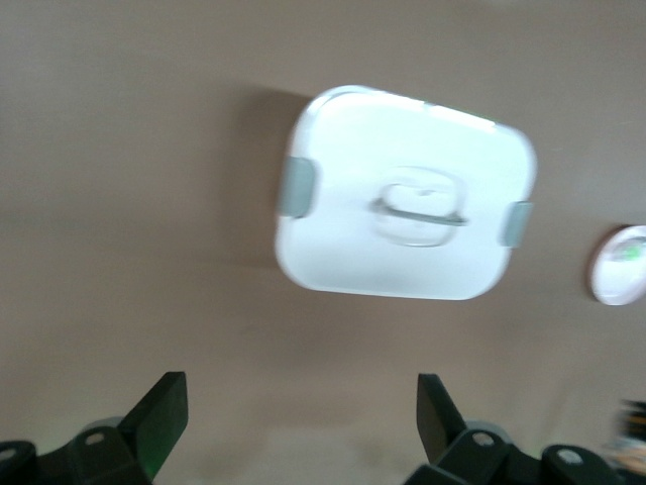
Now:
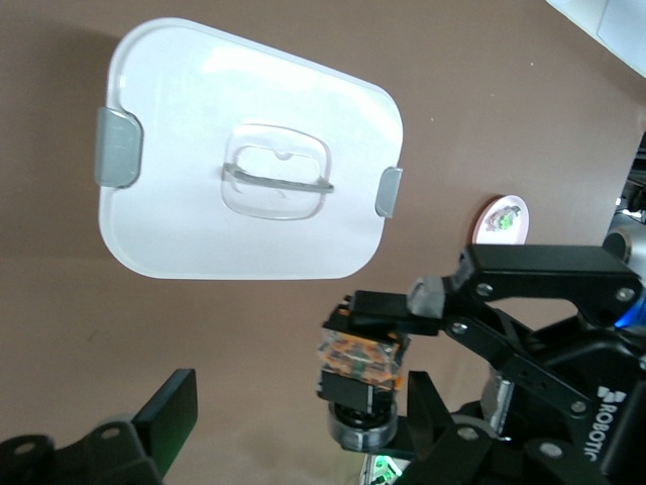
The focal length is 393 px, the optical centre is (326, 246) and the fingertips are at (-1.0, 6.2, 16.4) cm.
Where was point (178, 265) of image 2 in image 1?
[331, 280]
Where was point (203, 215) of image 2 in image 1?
[355, 241]
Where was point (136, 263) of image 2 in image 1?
[301, 277]
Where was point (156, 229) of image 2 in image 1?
[319, 251]
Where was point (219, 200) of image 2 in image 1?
[368, 229]
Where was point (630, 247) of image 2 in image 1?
out of view
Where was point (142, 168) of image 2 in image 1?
[315, 202]
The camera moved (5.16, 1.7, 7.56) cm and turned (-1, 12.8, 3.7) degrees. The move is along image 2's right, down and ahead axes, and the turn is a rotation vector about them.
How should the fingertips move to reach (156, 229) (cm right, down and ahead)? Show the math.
Same point in image 1: (319, 251)
Lens distortion: small
Without the rotation = (319, 251) rotated by (1, -12.8, -3.7) degrees = (230, 248)
Disparity in x = 230 - 156 = 74 px
Pixels from centre = 230 - 326 = -96 px
Depth = (focal length · move right - pixels from centre · move ahead) / disparity = (393 · 5.16 - (-96) · 7.56) / 74 = (2027.88 - (-725.76)) / 74 = 2753.64 / 74 = 37.2 cm
Right of the camera = (x - centre x) · depth / focal length = (156 - 326) · 37.2 / 393 = -16.1 cm
Down from the camera = (y - centre y) · depth / focal length = (229 - 246) · 37.2 / 393 = -1.6 cm
From the fingertips = (right, down, depth) - fingertips = (-16.1, -1.6, 37.2) - (-1.0, 6.2, 16.4) = (-15.1, -7.8, 20.8) cm
Between the fingers? no
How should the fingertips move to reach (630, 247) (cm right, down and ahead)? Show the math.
Same point in image 1: out of view, so can't triangulate
Depth ≈ 20.8 cm
Right of the camera ≈ 16.3 cm
Down from the camera ≈ 0.0 cm
From the fingertips = (right, down, depth) - fingertips = (16.3, 0.0, 20.8) - (-1.0, 6.2, 16.4) = (17.3, -6.2, 4.4) cm
Between the fingers? no
